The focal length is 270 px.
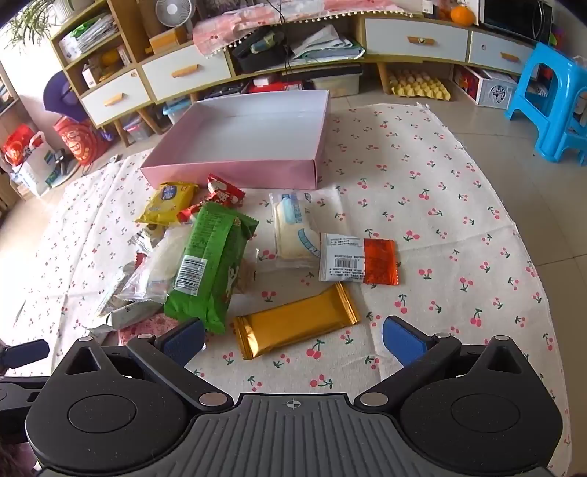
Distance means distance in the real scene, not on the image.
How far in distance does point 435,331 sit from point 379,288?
6.6cm

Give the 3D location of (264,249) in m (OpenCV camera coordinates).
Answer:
(-0.031, -0.004, 0.284)

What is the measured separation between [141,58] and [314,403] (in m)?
1.330

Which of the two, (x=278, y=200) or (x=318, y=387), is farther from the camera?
(x=278, y=200)

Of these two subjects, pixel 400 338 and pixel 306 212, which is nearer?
pixel 400 338

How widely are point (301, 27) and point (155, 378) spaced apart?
1.244 metres

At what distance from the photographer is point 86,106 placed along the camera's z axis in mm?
898

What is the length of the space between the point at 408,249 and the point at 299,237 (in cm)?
10.9

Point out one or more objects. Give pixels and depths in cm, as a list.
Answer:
- white-and-orange sachet [358, 262]: 24.2 cm
- empty pink box [235, 173]: 31.8 cm
- yellow packet [167, 204]: 30.6 cm
- cherry-print cloth [440, 220]: 26.9 cm
- green pack [209, 261]: 21.1 cm
- gold bar [297, 321]: 22.8 cm

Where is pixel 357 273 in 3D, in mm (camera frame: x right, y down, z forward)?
(56, 18, 239)

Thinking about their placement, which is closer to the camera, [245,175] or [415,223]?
[415,223]

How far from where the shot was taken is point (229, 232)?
22.2 centimetres

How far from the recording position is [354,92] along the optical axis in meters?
1.043

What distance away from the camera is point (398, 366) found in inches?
7.84

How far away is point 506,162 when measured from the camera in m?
0.748

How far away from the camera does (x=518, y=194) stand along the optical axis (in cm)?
67.4

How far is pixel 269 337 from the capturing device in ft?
0.729

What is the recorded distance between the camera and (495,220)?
244 mm
